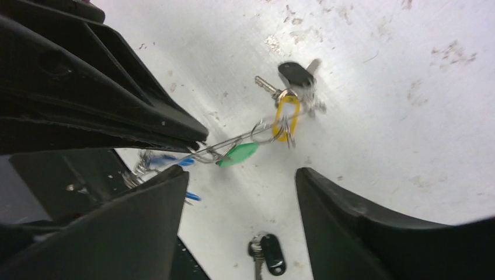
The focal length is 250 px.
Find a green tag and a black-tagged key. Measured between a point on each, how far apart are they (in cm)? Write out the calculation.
Green tag: pixel (239, 154), depth ≈ 28.2 cm
Black-tagged key: pixel (299, 78), depth ≈ 26.6 cm
Offset across the image ≈ 10.3 cm
Depth offset = 28.2 - 26.6 = 1.6 cm
Straight-line distance = √(offset across the image² + depth offset²) = √(10.3² + 1.6²) = 10.4 cm
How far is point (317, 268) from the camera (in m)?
0.105
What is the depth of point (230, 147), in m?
0.286
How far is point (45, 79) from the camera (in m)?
0.083
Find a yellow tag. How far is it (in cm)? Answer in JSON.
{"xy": [289, 105], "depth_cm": 27.0}
